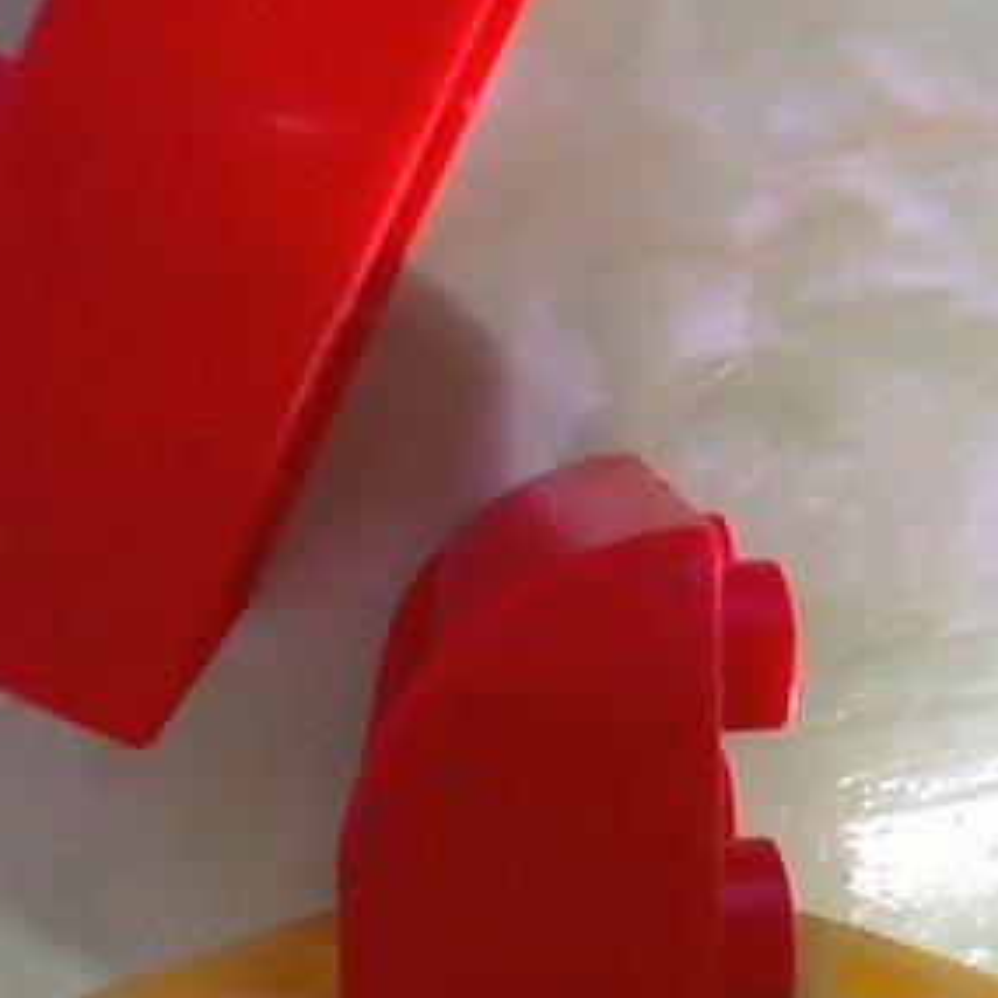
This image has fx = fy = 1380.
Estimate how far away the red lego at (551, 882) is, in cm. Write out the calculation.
Physical size: about 2.5 cm
Opposite edges: (337, 880), (789, 885)
Size in the image = sqrt((789 - 337)^2 + (885 - 880)^2) = 452 px
Distance = focal length * physical size / size in the image = 1380 * 2.5 / 452 = 7.6 cm
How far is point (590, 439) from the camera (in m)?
0.10
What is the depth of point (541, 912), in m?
0.07
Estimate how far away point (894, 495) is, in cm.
10.2
